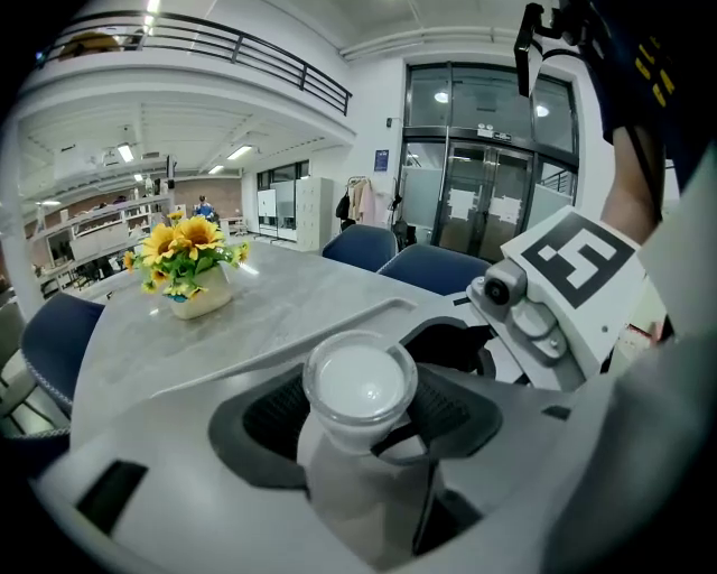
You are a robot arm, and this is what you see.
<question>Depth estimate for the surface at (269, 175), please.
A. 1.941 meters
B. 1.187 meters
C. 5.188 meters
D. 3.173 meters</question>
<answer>C</answer>
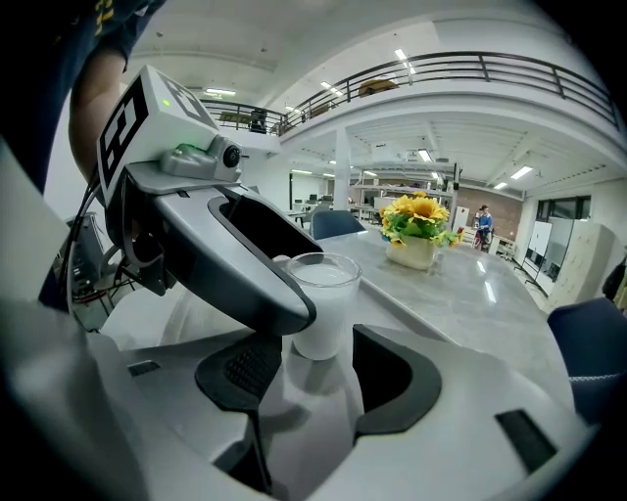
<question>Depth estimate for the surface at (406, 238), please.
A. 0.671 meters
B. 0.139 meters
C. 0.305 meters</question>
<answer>C</answer>
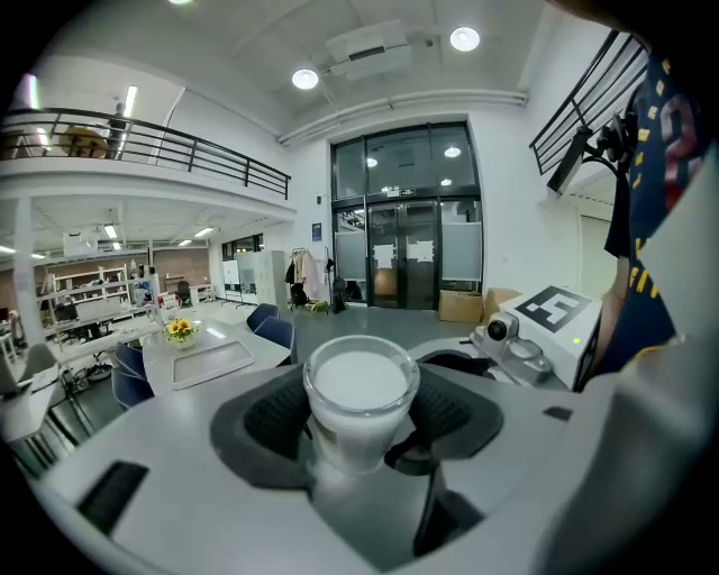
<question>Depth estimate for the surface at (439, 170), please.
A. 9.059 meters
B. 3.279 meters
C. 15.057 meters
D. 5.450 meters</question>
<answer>B</answer>
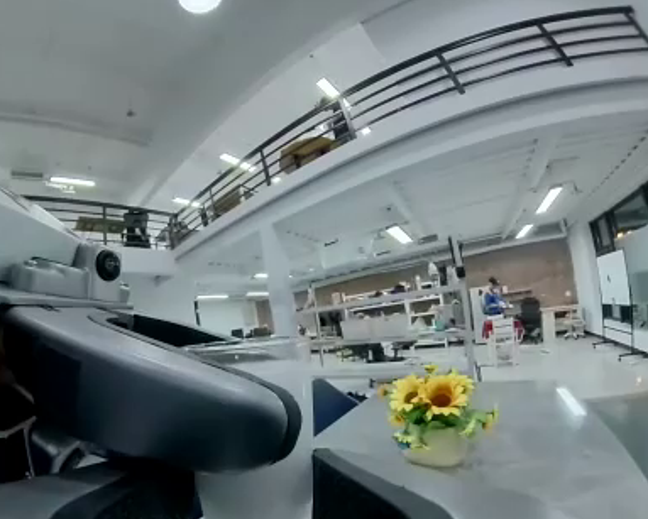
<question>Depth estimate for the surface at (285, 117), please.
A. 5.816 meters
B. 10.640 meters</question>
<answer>A</answer>
